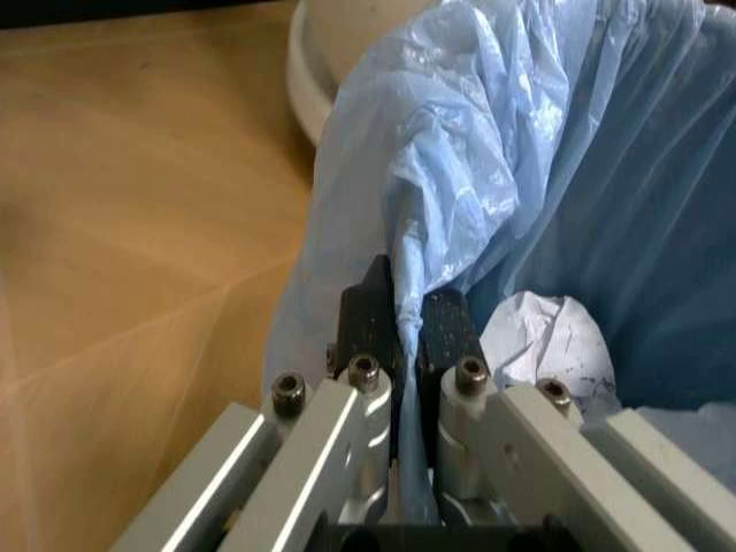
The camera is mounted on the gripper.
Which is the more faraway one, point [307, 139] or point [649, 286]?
point [307, 139]
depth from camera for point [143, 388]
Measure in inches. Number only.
14.3
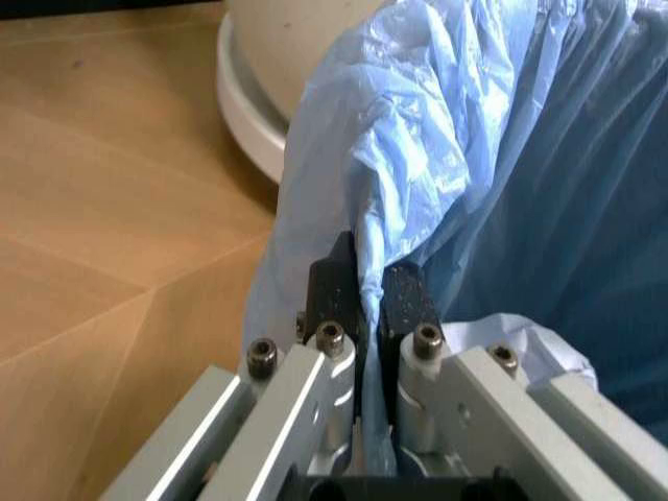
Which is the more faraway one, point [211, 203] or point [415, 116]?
point [211, 203]
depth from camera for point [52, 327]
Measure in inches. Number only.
14.0
